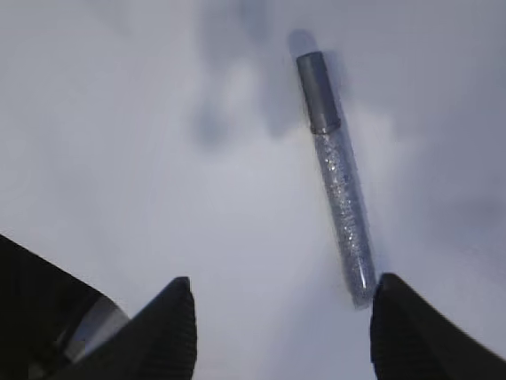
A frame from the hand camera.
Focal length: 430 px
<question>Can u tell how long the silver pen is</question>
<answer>13 centimeters end to end.</answer>
